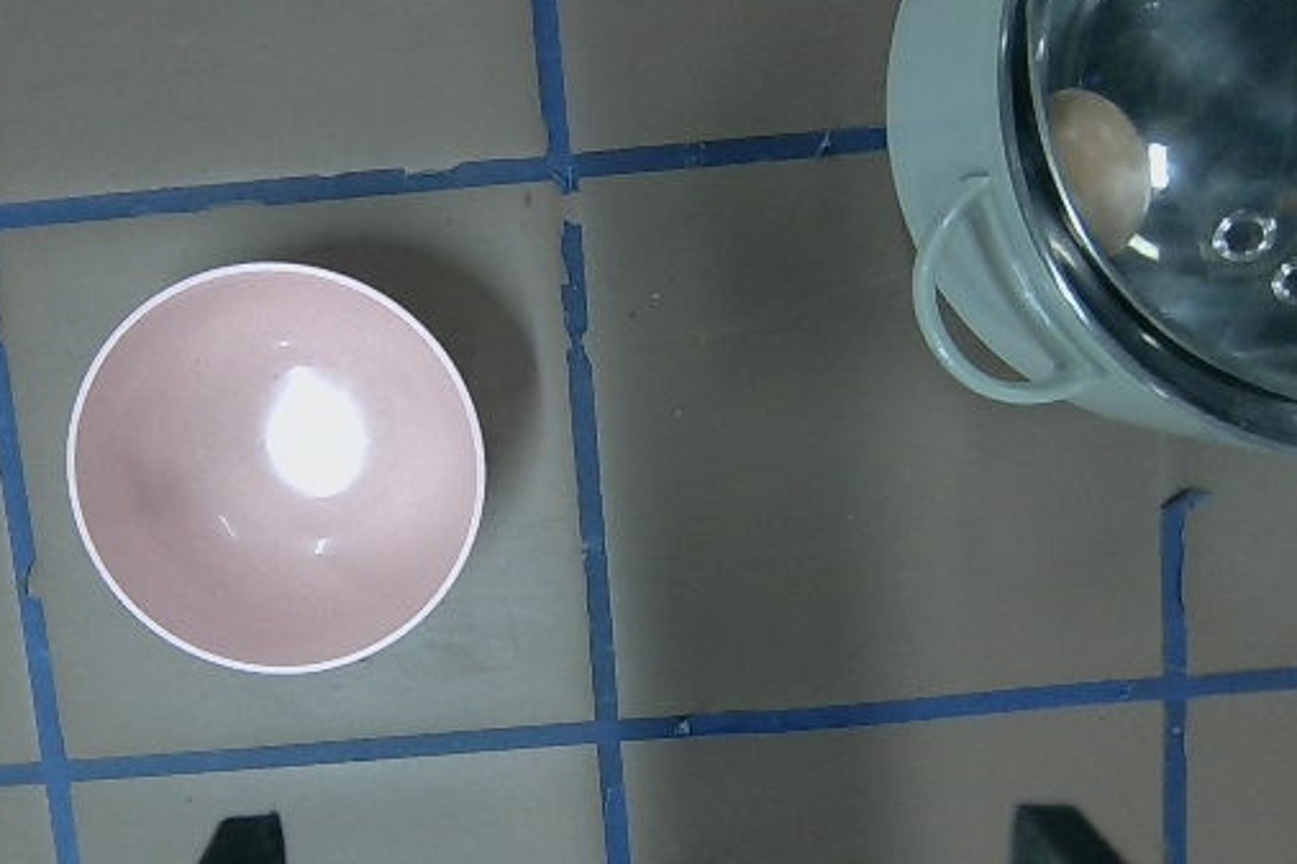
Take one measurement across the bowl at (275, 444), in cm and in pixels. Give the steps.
Real size: about 14.9 cm
Opposite edges: (126, 319), (424, 616)
Apparent size = sqrt((424 - 126)^2 + (616 - 319)^2) = 421 px
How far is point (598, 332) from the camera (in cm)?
48.2
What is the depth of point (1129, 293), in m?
0.338
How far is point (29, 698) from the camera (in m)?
0.511
